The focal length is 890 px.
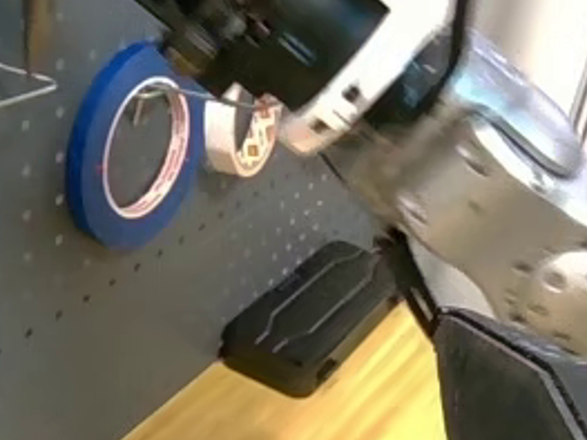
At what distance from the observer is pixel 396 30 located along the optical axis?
277 mm

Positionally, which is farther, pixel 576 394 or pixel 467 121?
pixel 467 121

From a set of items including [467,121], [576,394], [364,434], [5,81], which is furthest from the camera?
[364,434]

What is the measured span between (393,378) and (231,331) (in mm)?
128

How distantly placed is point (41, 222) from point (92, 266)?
0.05m

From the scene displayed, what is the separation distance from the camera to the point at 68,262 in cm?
44.6

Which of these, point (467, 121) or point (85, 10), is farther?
point (85, 10)

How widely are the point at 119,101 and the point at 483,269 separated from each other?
217mm

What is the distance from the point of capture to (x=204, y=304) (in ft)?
1.93

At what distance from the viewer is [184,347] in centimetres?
57.7

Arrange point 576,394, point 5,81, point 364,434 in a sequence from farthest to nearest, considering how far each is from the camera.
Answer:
1. point 364,434
2. point 5,81
3. point 576,394

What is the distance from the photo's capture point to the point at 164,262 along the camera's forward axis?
532 mm

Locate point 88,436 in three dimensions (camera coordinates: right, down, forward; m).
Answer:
(-0.120, 0.127, 0.501)

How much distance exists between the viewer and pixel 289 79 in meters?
0.28

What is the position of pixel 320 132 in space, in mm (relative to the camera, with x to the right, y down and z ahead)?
(7, -27, 289)

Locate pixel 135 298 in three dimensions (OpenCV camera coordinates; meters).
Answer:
(-0.093, 0.046, 0.510)

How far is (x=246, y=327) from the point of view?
2.213 feet

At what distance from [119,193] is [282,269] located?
252 mm

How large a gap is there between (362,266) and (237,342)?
0.505 feet

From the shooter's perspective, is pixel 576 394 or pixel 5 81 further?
pixel 5 81

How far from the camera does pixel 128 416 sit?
1.751 ft

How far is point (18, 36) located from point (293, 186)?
328 millimetres

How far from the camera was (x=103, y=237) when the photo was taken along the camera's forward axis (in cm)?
45.8
